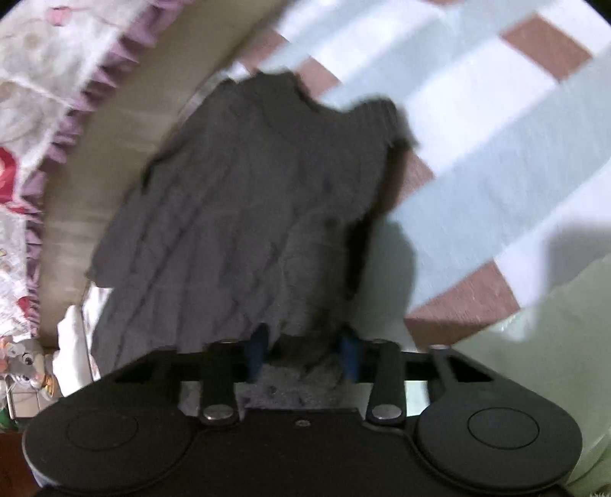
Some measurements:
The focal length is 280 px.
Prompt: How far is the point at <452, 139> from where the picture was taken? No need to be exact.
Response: 17cm

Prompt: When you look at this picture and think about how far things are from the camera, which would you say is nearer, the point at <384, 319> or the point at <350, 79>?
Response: The point at <384, 319>

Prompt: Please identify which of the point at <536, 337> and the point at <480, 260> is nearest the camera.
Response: The point at <536, 337>

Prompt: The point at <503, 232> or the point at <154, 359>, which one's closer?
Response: The point at <154, 359>

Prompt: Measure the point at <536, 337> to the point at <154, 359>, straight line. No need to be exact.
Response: 19cm

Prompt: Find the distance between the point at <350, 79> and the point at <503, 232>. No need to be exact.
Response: 20cm

